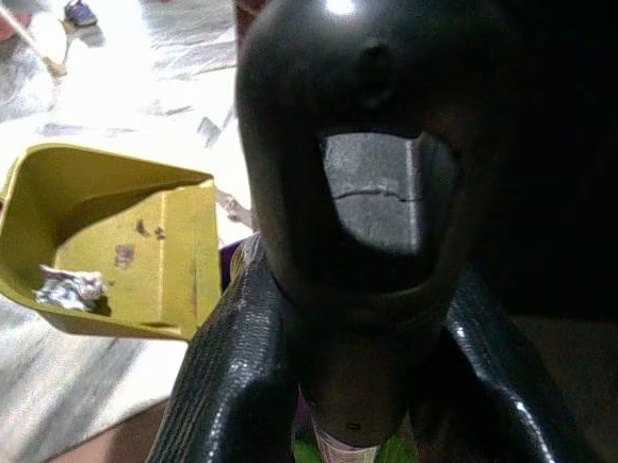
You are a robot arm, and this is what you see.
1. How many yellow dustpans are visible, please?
One dustpan
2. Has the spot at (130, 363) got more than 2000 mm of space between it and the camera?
nope
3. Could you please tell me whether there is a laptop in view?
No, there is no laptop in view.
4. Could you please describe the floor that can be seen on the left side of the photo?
A pale, shiny floor with grey markings
